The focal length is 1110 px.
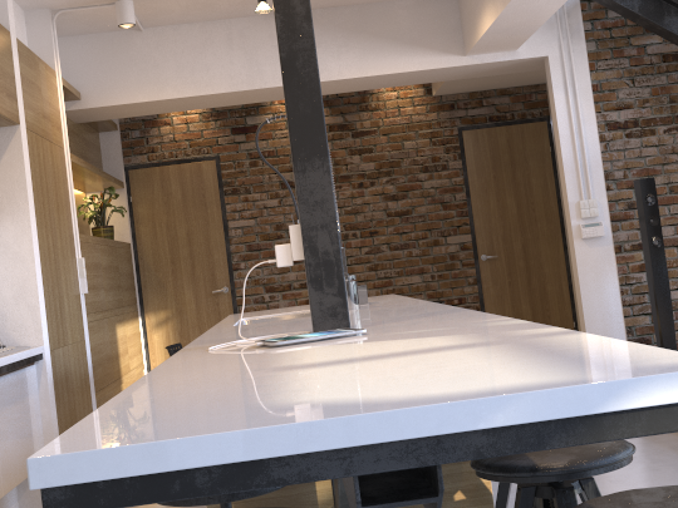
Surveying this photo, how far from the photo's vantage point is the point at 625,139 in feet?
25.4

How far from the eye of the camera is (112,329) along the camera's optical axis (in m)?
7.79

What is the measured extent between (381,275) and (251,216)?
1196mm

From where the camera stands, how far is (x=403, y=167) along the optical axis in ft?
30.9

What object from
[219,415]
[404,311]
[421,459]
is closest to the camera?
[421,459]

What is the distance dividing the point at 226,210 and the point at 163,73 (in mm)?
1976

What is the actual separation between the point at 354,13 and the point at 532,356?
6.27m

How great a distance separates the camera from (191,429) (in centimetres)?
132

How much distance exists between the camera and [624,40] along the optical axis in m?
7.74

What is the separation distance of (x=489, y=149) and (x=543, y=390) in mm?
8294

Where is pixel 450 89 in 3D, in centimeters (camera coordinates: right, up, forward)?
(92, 137, 918)

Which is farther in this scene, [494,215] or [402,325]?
[494,215]

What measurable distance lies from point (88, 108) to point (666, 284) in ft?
13.3

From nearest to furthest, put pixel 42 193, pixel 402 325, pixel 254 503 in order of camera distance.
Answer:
pixel 402 325, pixel 254 503, pixel 42 193

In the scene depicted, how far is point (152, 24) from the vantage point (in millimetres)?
7512

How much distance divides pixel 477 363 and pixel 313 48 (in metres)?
1.51

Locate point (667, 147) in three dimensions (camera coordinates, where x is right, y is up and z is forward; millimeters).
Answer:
(2298, 747, 7741)

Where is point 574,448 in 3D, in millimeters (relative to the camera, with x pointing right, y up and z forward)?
(502, -414, 2392)

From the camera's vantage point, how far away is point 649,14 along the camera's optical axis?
7277mm

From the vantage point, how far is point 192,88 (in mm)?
7600

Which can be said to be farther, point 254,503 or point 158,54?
point 158,54

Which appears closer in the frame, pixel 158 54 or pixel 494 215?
pixel 158 54

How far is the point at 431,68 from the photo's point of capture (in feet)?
25.2
